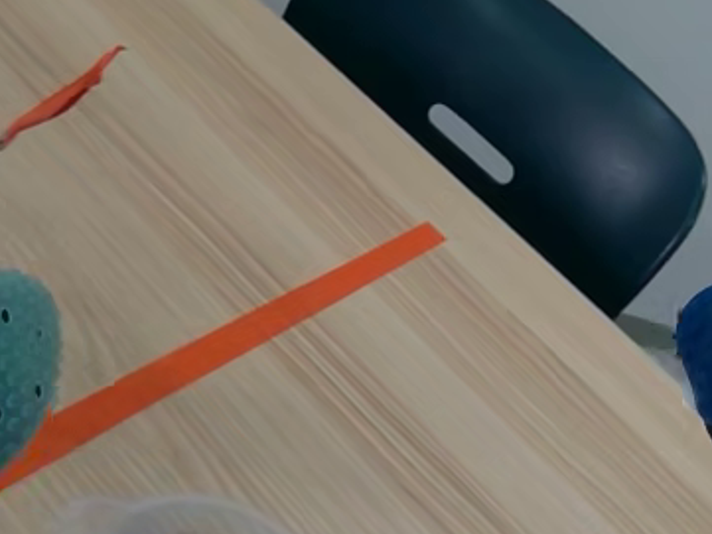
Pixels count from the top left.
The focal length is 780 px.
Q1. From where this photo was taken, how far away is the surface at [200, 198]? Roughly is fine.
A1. I'd estimate 48 centimetres.

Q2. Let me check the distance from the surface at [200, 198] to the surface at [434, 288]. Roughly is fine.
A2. 16 centimetres

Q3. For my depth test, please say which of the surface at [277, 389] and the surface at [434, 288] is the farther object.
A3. It's the surface at [434, 288].

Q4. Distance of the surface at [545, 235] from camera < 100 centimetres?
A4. yes

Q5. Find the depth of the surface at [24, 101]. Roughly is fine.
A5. 48 centimetres.

